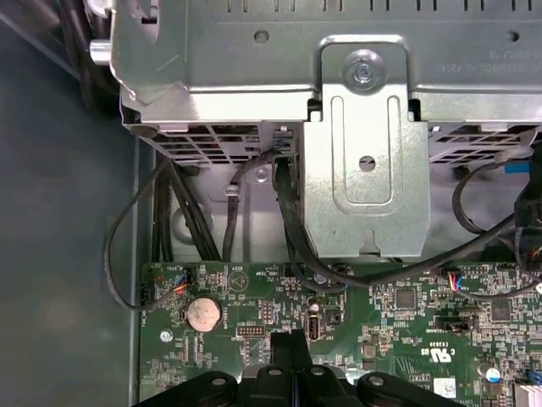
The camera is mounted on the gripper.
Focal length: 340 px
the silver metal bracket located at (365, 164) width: 5 cm
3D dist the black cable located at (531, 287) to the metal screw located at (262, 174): 18 cm
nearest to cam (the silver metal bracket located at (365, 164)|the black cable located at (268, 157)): the silver metal bracket
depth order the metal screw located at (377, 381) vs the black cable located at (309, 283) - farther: the black cable
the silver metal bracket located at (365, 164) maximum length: 9 cm
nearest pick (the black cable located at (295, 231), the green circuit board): the black cable
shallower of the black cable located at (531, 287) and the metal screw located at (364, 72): the metal screw
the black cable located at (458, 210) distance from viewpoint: 19 cm
